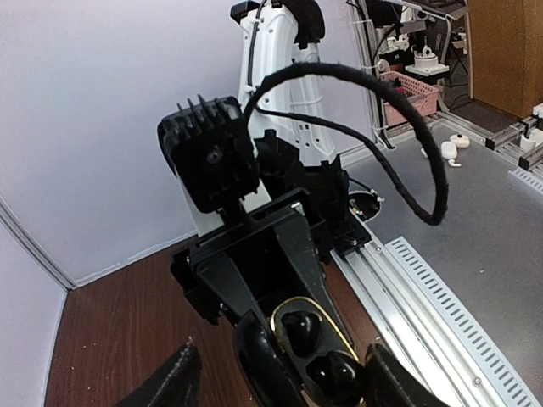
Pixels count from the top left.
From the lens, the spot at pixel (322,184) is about 46 cm away.
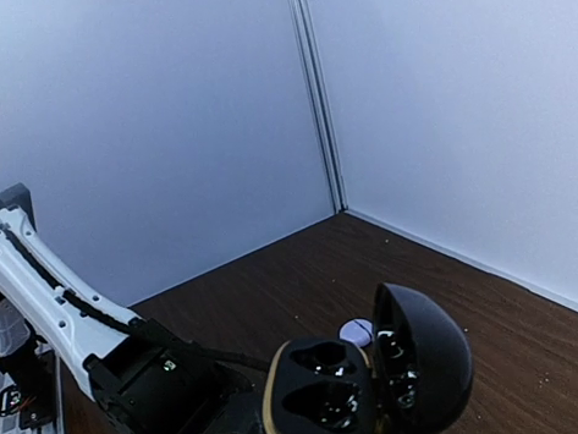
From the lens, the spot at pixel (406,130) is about 74 cm away.
